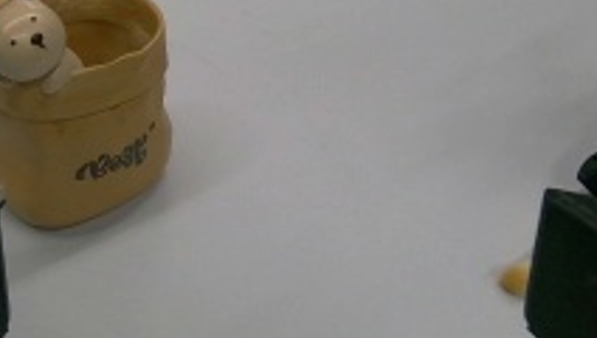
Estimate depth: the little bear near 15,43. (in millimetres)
It's roughly 186 millimetres from the lens.

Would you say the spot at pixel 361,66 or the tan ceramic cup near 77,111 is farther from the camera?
The more distant is the spot at pixel 361,66.

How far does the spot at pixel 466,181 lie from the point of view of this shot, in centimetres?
Roughly 31.1 centimetres from the viewpoint.

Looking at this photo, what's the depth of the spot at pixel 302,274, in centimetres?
Around 25.3 centimetres.

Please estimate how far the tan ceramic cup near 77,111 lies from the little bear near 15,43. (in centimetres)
roughly 3.7 centimetres

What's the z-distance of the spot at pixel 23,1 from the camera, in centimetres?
Depth: 19.1 centimetres.

